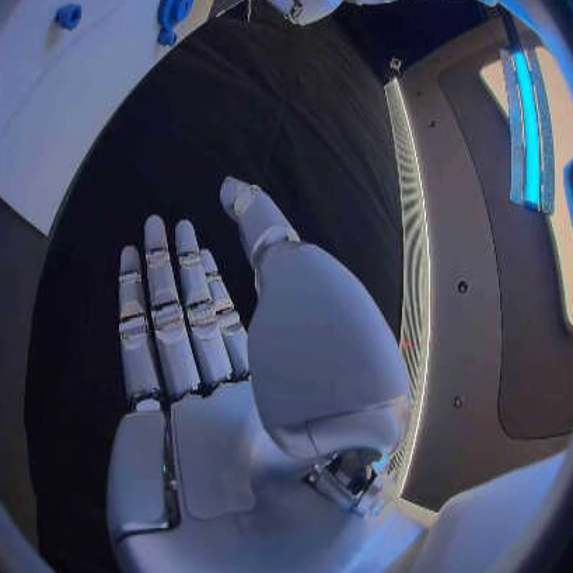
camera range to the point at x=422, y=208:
1.49 meters
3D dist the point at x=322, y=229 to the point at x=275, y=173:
0.31 meters
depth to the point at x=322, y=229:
0.87 meters
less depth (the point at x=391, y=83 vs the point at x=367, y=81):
the point at x=367, y=81
